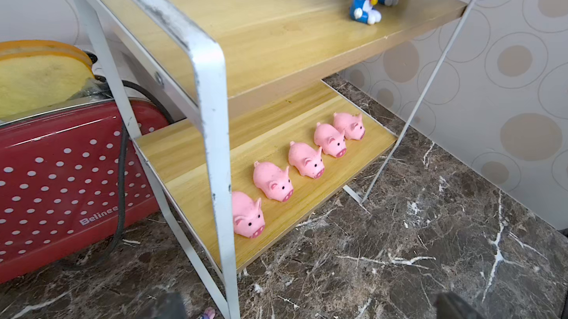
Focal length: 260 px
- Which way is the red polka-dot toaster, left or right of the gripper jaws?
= left
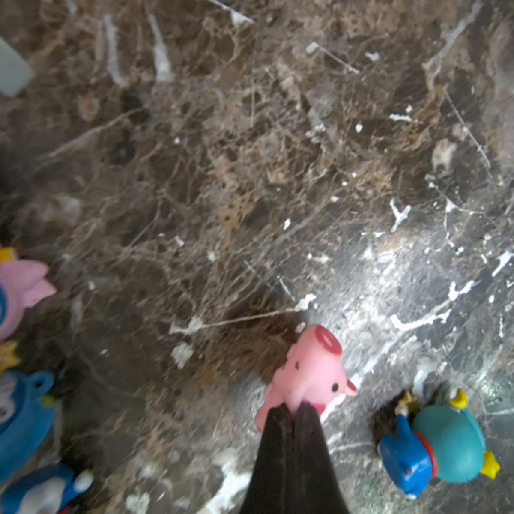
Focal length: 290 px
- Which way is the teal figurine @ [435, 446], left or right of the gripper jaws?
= right
